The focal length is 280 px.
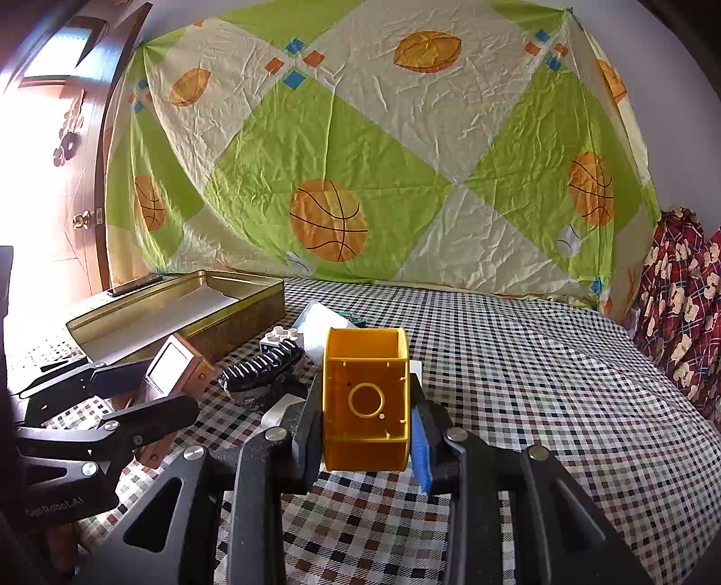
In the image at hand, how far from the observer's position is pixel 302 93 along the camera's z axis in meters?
0.412

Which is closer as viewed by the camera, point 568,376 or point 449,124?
point 568,376

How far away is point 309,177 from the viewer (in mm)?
471

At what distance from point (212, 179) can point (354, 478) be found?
61.5 centimetres

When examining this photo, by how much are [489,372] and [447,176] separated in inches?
13.78

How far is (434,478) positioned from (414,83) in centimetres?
57.4

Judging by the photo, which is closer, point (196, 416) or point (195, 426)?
point (196, 416)

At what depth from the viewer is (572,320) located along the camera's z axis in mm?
382

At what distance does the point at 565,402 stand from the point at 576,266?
1.231 feet

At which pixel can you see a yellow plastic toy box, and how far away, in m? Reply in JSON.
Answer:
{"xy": [366, 398], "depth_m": 0.099}

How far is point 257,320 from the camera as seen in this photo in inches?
13.00

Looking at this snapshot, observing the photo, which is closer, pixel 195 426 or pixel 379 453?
pixel 379 453

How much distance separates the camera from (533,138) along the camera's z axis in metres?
0.380

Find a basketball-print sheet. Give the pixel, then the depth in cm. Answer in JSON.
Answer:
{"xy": [360, 157], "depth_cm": 44.8}

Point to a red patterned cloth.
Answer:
[680,306]

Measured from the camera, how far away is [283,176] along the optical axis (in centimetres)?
47.6

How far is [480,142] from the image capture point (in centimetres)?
40.6

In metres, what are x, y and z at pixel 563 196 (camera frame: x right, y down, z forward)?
(0.390, -0.222, 0.404)

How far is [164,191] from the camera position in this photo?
51.9cm

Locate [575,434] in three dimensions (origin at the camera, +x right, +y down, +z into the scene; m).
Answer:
(0.181, 0.106, 0.168)
